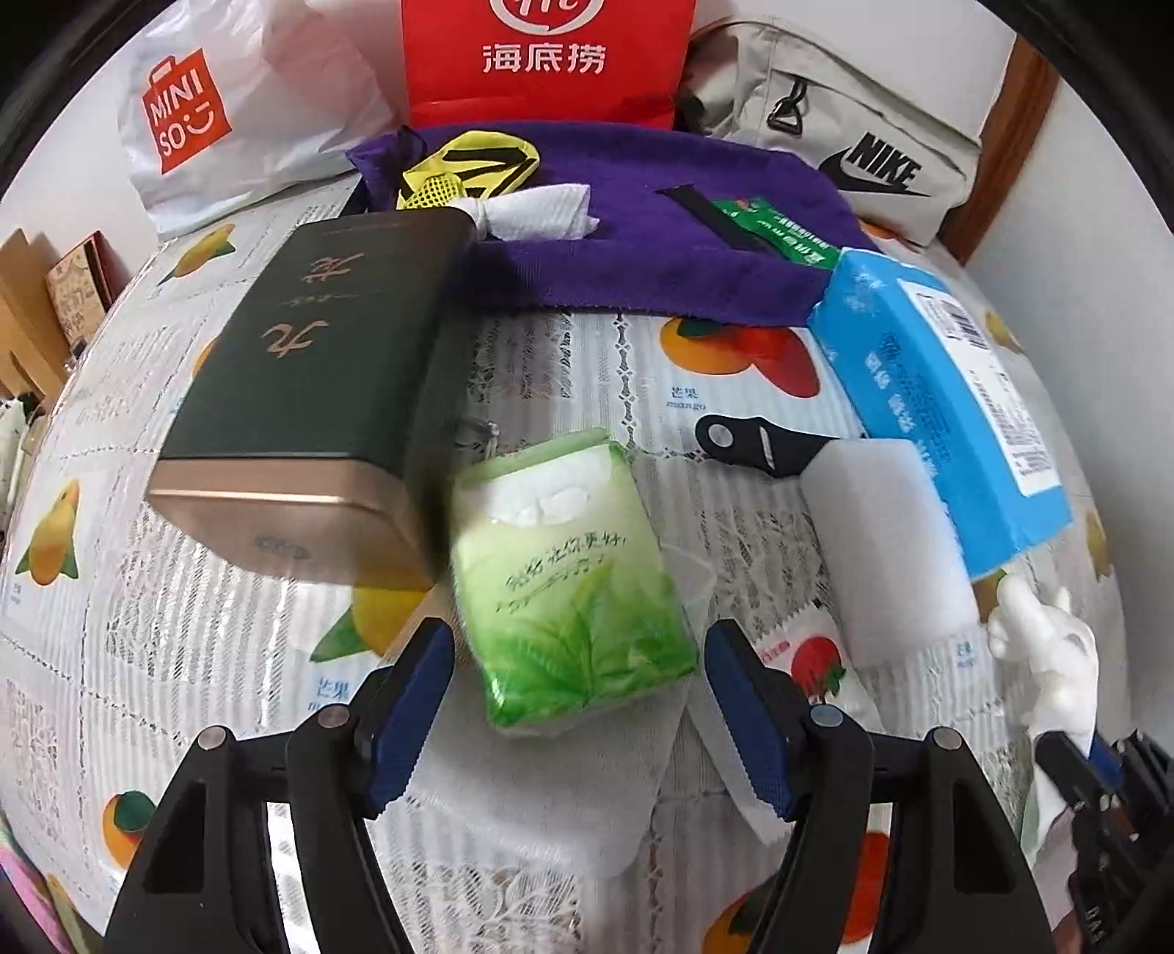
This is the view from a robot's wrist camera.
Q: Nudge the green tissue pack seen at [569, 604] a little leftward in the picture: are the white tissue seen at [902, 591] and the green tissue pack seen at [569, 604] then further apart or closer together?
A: further apart
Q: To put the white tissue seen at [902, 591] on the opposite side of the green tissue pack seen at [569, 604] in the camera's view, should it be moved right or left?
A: left
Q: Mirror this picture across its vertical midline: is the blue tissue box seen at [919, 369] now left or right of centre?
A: left
